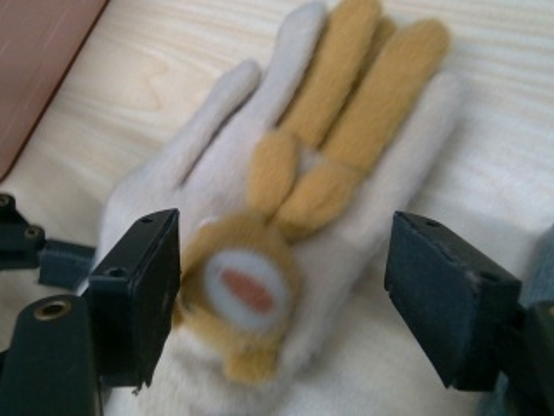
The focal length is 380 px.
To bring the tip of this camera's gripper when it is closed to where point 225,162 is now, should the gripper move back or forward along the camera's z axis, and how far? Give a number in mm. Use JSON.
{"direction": "forward", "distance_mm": 24}

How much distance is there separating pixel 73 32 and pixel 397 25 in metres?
0.194

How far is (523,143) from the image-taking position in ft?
0.434

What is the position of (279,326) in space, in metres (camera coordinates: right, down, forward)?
(0.001, 0.037, 0.117)

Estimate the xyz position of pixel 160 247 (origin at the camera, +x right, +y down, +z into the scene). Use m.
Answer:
(-0.025, 0.008, 0.079)

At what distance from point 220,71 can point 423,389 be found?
0.162 m

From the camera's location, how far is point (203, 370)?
12.0 cm

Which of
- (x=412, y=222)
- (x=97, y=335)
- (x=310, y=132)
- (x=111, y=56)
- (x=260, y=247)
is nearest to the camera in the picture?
(x=97, y=335)

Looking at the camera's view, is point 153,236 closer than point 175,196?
Yes

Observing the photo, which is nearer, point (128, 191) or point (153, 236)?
point (153, 236)

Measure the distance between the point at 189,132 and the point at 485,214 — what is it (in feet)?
0.355

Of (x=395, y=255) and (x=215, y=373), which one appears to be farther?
(x=215, y=373)

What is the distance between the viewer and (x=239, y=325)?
0.366 ft

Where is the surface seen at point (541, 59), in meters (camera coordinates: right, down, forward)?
(0.091, -0.051, 0.137)

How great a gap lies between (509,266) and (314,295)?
62mm

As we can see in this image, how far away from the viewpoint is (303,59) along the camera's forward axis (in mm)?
144

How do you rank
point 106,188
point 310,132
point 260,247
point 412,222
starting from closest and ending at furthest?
point 412,222 < point 260,247 < point 310,132 < point 106,188

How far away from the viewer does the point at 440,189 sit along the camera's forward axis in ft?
0.452

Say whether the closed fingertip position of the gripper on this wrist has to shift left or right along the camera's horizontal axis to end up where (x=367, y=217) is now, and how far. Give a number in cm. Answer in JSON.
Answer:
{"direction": "right", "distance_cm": 3.1}

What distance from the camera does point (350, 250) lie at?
0.131 meters

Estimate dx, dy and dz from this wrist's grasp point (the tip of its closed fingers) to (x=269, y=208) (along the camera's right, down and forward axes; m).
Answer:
(-0.003, -0.006, 0.016)

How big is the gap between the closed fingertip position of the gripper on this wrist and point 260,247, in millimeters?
9

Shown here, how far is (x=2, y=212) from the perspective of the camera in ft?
0.519

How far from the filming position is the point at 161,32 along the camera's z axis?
21.5 centimetres

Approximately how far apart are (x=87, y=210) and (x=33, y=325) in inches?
6.26

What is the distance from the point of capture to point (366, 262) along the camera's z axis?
5.33 inches

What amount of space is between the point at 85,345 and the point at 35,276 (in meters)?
0.185
